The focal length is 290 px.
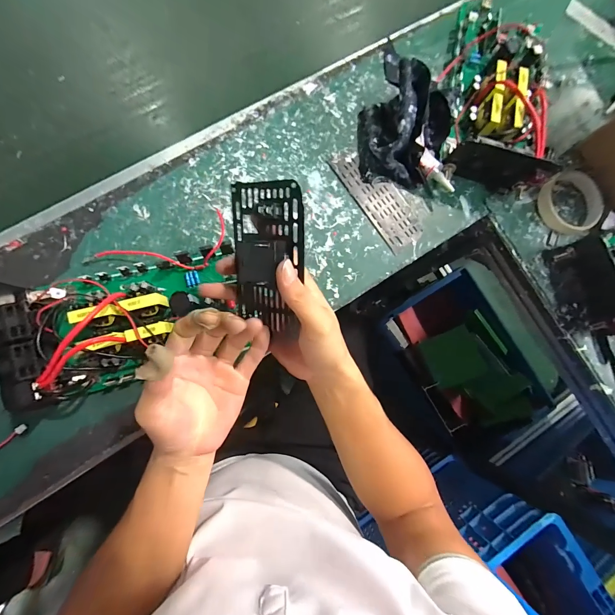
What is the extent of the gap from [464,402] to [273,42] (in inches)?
47.68

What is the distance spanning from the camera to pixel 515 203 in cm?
41.9

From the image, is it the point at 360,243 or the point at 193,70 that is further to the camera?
the point at 193,70

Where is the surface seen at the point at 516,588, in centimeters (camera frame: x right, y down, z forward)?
(44.3, 59.7, 58.8)

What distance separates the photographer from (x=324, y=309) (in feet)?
0.800

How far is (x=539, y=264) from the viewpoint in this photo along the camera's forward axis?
1.353 ft

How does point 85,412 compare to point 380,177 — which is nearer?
point 85,412

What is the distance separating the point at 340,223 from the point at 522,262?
0.859 feet

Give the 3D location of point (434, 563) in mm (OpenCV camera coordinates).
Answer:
(110, 224, 243)

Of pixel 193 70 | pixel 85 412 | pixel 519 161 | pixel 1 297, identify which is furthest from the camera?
pixel 193 70

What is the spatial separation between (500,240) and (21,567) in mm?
1461

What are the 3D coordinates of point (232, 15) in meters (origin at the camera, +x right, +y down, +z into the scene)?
(-0.193, -0.746, 0.779)

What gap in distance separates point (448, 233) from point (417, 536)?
0.366m

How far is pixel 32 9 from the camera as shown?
2.037 feet

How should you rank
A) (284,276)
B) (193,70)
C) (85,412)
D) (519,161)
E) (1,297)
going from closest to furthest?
(284,276), (1,297), (85,412), (519,161), (193,70)

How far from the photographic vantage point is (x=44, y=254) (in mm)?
346

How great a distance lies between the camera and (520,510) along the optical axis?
545mm

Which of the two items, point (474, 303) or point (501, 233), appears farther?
point (474, 303)

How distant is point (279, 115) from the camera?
0.399 meters

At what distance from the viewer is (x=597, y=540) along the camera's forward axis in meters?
0.656

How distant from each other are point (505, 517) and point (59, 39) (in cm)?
137.1

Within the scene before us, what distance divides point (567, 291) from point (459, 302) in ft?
1.734

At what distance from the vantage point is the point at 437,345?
97.1cm
